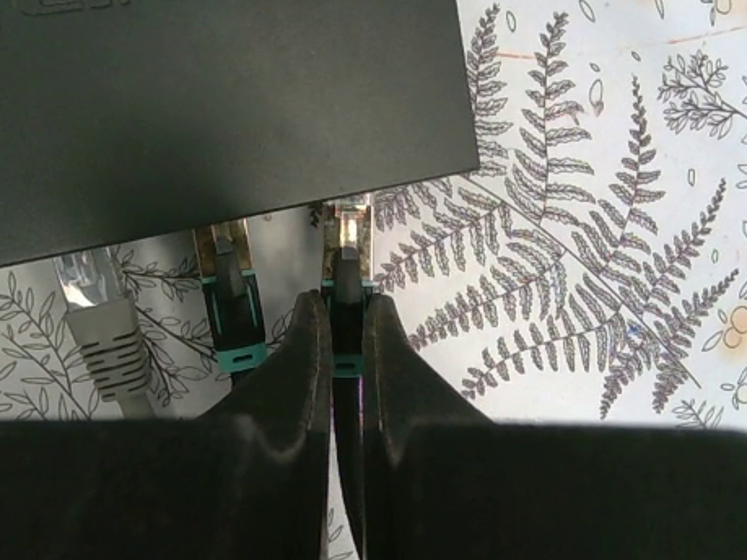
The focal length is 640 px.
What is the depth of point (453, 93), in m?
0.135
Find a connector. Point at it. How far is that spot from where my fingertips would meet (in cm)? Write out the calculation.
Where the fingertips would meet: at (351, 311), depth ~ 14.9 cm
Connector: at (101, 310), depth ~ 13.8 cm
Forward = object depth - fingertip depth = 13.8 - 14.9 = -1.1 cm
Right of the fingertips ~ -5.4 cm
Down from the fingertips ~ -0.1 cm
Distance = sqrt(forward**2 + right**2 + down**2) = sqrt((-1.1)**2 + (-5.4)**2 + (-0.1)**2) = 5.5 cm
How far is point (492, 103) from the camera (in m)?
0.167
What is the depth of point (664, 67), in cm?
17.9
